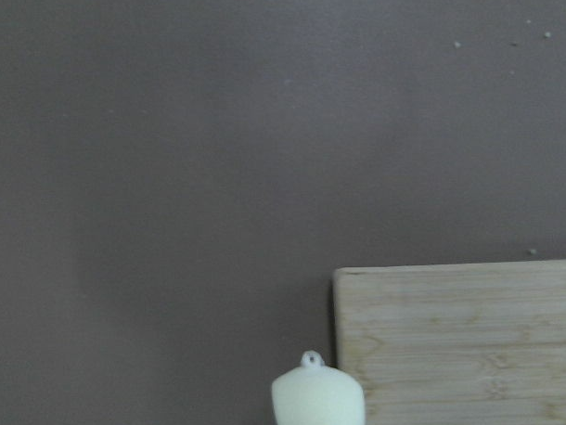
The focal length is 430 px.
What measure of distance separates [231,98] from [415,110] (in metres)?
0.10

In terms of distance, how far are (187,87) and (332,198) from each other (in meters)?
0.10

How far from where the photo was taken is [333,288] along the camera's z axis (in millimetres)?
225

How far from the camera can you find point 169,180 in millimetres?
231

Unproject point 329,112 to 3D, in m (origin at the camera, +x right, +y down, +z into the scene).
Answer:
(0.026, -0.055, 0.235)

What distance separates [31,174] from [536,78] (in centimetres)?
28.1

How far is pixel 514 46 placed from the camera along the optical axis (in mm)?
238

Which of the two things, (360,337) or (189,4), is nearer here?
(360,337)

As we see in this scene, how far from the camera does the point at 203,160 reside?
0.23m

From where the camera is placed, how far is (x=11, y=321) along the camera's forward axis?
225mm

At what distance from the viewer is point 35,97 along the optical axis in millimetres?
232

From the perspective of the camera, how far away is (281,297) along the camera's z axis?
22.8cm

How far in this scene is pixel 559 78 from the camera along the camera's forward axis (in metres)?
0.24

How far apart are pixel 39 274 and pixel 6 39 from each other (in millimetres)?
131

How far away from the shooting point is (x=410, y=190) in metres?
0.23

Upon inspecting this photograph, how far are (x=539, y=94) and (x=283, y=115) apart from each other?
0.14 metres

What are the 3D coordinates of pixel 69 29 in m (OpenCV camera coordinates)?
(-0.118, -0.101, 0.235)

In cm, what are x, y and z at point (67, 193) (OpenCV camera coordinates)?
(-11.6, -1.0, 23.0)

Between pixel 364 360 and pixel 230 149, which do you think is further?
pixel 230 149

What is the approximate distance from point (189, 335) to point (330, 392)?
10.4cm
